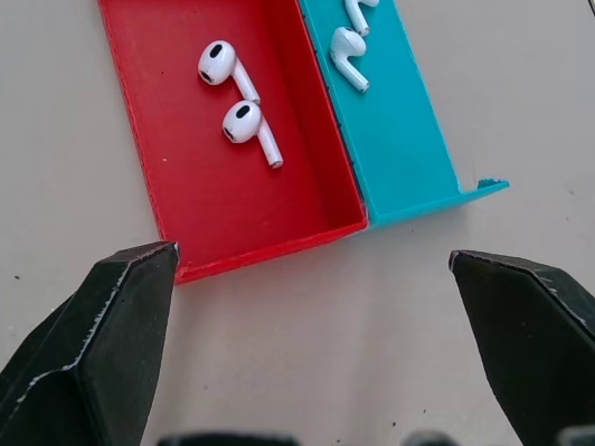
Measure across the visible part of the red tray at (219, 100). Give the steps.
Real size: about 8.1 cm
Opposite edges: (132, 125), (319, 73)
Apparent size = sqrt((319 - 132)^2 + (125 - 73)^2) = 194 px
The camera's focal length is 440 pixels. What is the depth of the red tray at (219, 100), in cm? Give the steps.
Distance = focal length * real size / apparent size = 440 * 8.1 / 194 = 18.4 cm
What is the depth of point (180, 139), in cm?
18.4
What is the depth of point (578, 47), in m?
0.280
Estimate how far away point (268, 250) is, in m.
0.161
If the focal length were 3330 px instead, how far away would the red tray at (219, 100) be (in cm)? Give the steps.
Distance = focal length * real size / apparent size = 3330 * 8.1 / 194 = 139.0 cm
